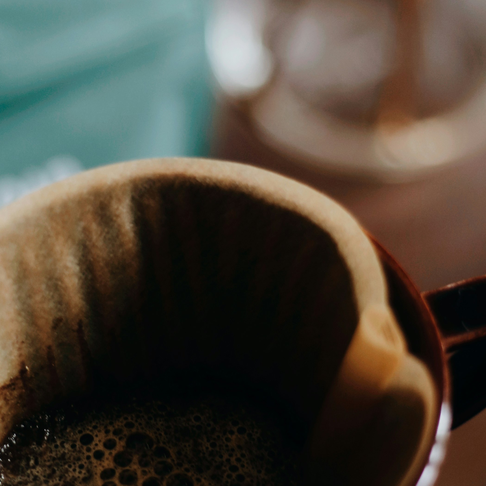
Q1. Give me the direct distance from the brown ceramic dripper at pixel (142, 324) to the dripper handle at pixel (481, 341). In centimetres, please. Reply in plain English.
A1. The direct distance between the brown ceramic dripper at pixel (142, 324) and the dripper handle at pixel (481, 341) works out to 7 cm.

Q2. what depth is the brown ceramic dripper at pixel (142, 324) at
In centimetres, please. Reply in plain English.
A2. The z-distance from the camera to the brown ceramic dripper at pixel (142, 324) is 30 cm.

